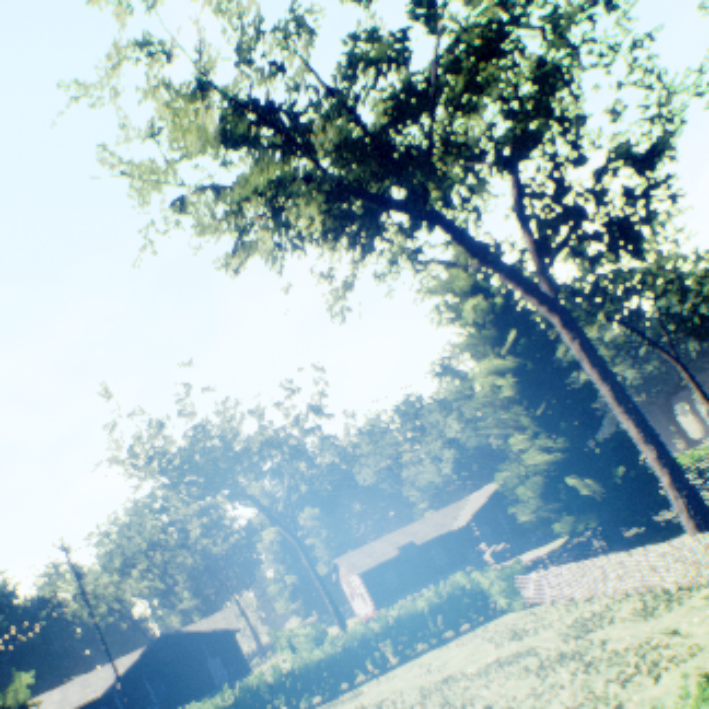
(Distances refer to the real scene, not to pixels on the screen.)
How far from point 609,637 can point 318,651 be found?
15416 millimetres

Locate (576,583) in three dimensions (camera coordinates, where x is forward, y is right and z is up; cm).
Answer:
(2322, 728, -761)

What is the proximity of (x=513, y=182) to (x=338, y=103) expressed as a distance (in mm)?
8786

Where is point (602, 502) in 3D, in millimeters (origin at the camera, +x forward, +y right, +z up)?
(31088, 10561, -6518)

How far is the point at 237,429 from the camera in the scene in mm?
43461

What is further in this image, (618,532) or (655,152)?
(618,532)

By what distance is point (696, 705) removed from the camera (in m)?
5.85

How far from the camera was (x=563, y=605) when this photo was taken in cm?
2448

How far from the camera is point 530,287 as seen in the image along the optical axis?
2197 cm

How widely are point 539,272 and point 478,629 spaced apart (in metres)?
14.5

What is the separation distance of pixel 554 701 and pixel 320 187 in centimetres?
1434

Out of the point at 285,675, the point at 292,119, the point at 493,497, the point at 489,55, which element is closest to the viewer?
the point at 489,55

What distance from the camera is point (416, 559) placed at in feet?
208

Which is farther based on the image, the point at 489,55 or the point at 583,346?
the point at 583,346

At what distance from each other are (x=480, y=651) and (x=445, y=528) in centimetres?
4239

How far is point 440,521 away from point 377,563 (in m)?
8.55

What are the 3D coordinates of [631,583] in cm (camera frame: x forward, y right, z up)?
(2044, 790, -666)

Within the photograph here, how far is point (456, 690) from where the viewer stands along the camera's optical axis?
18396 millimetres

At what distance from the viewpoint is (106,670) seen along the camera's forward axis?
5510cm

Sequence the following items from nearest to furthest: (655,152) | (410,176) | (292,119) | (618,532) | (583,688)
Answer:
1. (583,688)
2. (410,176)
3. (292,119)
4. (655,152)
5. (618,532)

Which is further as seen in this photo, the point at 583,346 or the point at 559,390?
the point at 559,390

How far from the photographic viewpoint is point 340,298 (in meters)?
29.4

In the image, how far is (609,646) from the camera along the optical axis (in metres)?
16.1
